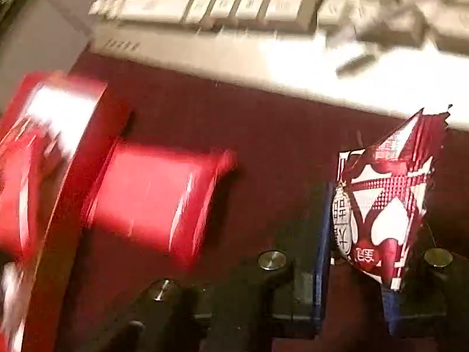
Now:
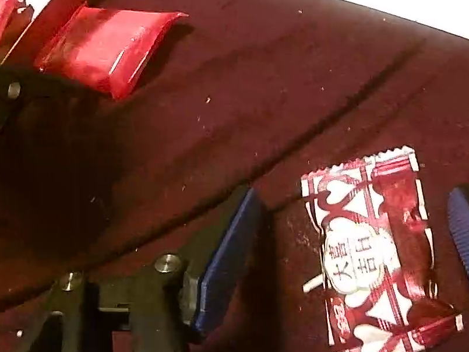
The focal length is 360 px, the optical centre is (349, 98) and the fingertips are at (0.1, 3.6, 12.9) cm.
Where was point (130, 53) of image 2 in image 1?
[187, 209]
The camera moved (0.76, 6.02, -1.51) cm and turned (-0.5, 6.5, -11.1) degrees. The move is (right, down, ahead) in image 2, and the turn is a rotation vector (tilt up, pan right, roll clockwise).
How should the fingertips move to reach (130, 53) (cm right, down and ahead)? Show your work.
Match in image 1: (187, 209)
Lens distortion: too large to triangulate
Depth by eye ≈ 16.3 cm
Right of the camera ≈ -11.6 cm
Down from the camera ≈ -2.4 cm
From the fingertips = (right, down, depth) - fingertips = (-11.6, -2.4, 16.3) - (0.1, 3.6, 12.9) = (-11.7, -6.0, 3.4) cm
Would the fingertips close on that exact spot? no
